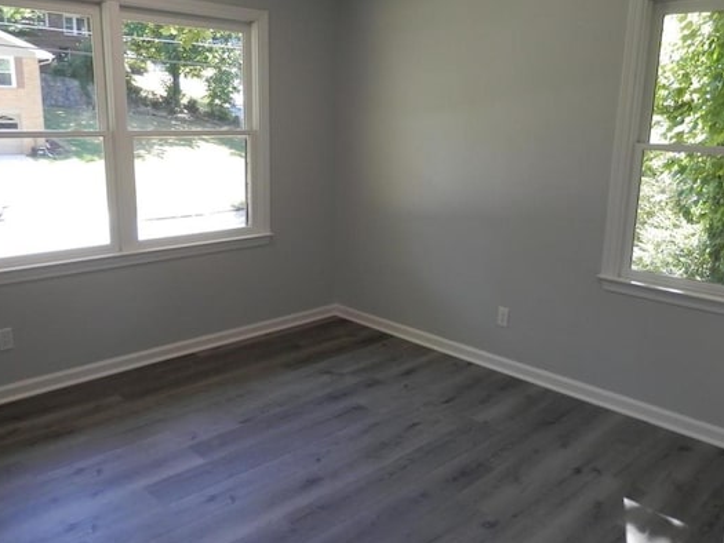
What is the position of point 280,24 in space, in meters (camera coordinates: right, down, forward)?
(-0.56, -1.69, 4.12)

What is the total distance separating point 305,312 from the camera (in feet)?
15.5

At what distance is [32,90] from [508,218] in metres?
2.75

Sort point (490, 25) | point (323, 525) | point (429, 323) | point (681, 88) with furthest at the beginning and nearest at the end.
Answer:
point (429, 323) > point (490, 25) > point (681, 88) > point (323, 525)

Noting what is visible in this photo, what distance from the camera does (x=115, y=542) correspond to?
227 cm

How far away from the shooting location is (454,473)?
2765 millimetres

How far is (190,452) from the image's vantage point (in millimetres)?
2879

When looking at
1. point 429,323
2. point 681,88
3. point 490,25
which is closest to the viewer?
point 681,88

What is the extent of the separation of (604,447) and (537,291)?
3.25 ft

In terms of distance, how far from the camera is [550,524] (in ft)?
7.99

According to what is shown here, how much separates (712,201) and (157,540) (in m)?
2.91

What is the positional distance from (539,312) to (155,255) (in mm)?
2379

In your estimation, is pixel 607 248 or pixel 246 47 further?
pixel 246 47

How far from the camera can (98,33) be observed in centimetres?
335

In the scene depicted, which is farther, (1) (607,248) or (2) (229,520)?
(1) (607,248)

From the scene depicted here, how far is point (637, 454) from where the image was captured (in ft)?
9.73

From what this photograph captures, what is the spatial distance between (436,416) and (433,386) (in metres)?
0.38

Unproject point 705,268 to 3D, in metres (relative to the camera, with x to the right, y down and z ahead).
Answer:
(1.72, -0.02, 3.07)

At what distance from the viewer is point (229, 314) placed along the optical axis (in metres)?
4.24

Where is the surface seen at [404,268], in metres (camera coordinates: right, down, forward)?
(0.31, -0.03, 4.38)

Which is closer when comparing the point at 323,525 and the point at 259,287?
the point at 323,525

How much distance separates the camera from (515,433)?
3124 mm

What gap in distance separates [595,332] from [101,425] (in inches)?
106
